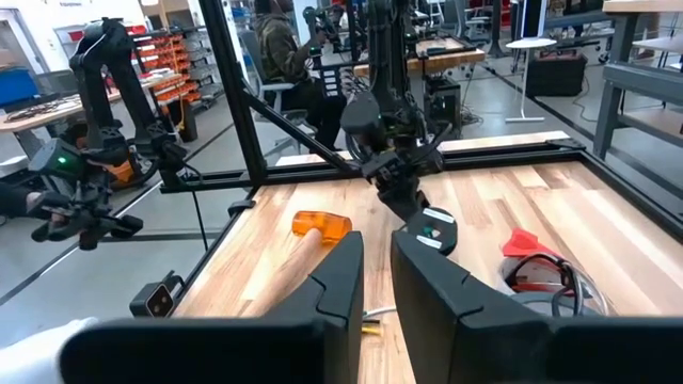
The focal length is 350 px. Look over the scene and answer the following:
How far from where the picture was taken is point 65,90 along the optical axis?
323.0cm

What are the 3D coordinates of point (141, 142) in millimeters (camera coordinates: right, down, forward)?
(-474, -113, 819)

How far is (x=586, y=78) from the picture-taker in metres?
4.07

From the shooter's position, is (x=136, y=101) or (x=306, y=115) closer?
(x=136, y=101)

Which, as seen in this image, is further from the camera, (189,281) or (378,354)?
(189,281)

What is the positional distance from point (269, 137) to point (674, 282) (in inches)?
130.65

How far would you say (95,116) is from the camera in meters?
0.66

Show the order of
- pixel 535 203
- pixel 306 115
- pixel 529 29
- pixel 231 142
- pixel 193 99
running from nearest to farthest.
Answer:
pixel 535 203, pixel 306 115, pixel 529 29, pixel 231 142, pixel 193 99

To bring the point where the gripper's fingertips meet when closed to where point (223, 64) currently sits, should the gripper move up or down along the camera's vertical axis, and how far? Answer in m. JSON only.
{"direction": "up", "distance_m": 0.283}

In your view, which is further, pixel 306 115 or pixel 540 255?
pixel 306 115

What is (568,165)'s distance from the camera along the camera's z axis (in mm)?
717

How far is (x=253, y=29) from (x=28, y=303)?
2199 mm

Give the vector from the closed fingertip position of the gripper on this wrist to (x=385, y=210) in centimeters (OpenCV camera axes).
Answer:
(7.8, 2.2, 56.3)

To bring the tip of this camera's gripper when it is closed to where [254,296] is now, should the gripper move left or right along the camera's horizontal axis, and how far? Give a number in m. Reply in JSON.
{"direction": "left", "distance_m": 0.137}

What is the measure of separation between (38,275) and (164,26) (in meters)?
4.02

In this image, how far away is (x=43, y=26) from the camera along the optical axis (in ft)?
13.16

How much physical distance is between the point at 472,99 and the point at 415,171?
392.1 cm

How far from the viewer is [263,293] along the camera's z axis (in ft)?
1.54

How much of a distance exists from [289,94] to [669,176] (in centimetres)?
250.5

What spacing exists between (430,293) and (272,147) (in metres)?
3.26

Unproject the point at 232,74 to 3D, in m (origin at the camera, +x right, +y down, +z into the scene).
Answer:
(-0.230, -0.247, 0.735)

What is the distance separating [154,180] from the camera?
10.389 feet

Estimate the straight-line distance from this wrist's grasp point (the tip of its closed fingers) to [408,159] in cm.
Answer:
44.1

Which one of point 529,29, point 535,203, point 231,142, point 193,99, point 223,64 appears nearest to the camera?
point 535,203

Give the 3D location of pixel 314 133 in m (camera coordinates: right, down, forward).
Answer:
(-0.198, -0.429, 2.657)

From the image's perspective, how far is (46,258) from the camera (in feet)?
7.18

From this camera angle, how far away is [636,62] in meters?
1.75
